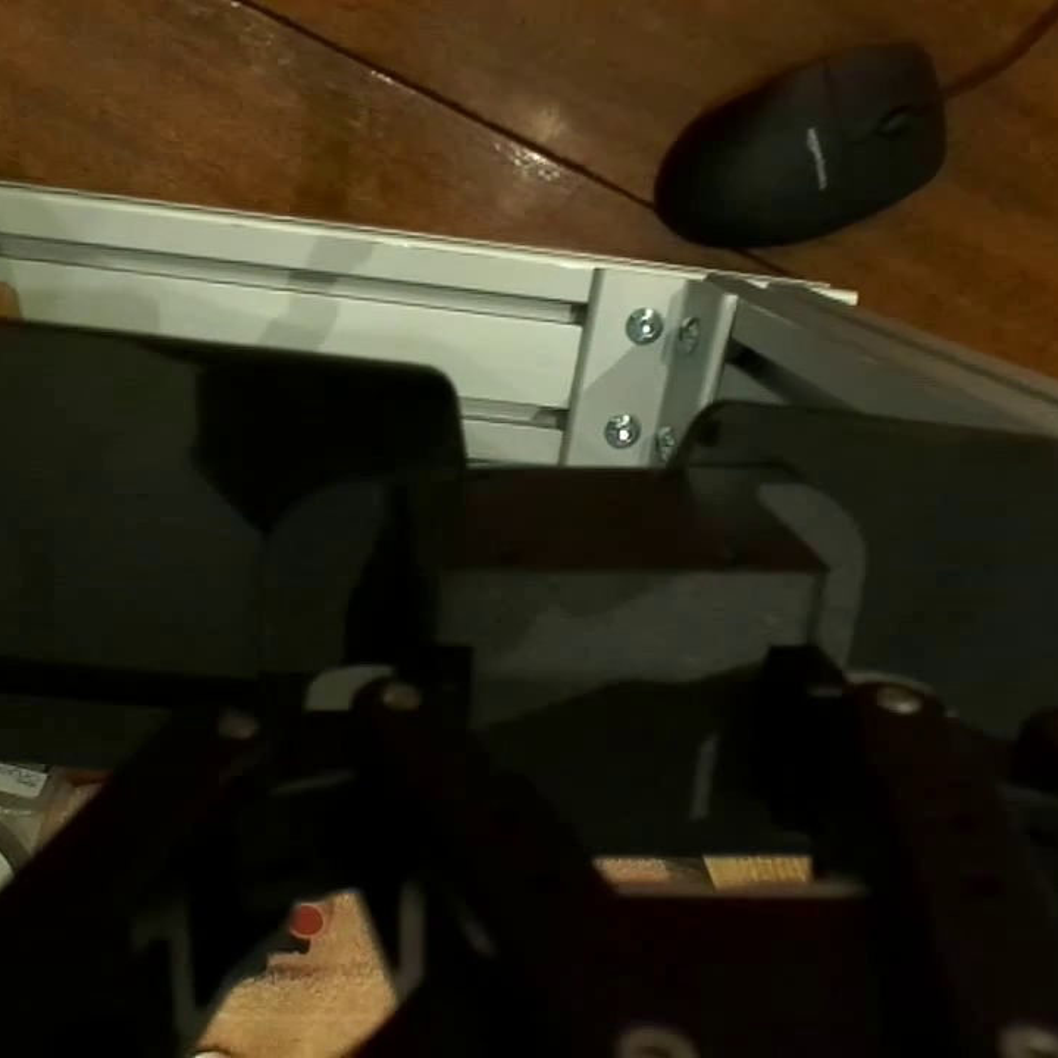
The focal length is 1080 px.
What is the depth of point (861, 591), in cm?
18.8
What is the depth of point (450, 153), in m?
0.42
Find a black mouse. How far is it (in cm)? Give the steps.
Location: (819, 149)
Endpoints: (771, 82), (834, 231)
Size in the image = sqrt((834 - 771)^2 + (231 - 82)^2) = 162 px
Real size ≈ 6.0 cm
Depth = focal length * real size / size in the image = 1080 * 6.0 / 162 = 40.0 cm
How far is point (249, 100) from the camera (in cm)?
40.8
